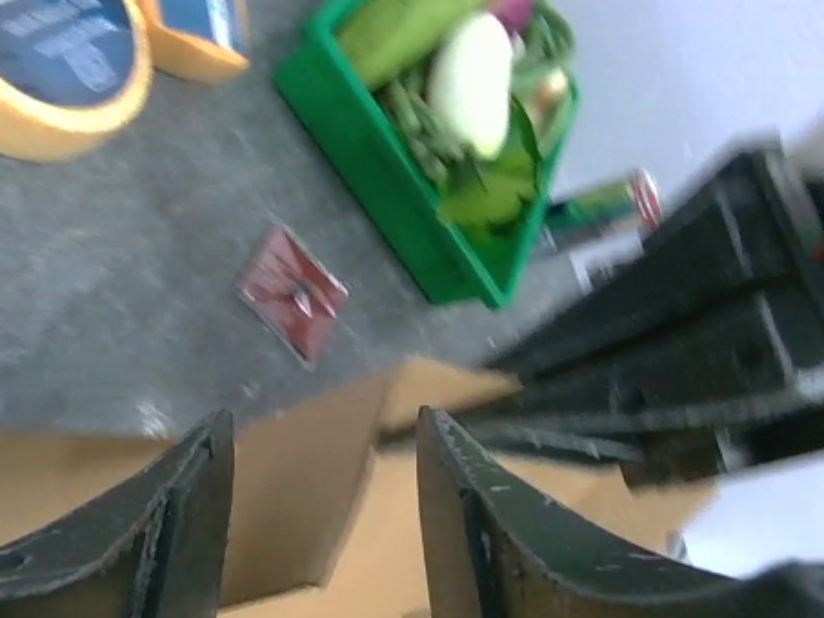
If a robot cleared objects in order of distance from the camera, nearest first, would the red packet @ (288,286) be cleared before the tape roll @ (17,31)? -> no
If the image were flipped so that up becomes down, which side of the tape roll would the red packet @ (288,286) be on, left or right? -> right
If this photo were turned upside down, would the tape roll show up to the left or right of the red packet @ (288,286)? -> right
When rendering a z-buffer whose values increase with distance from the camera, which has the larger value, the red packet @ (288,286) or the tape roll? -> the red packet
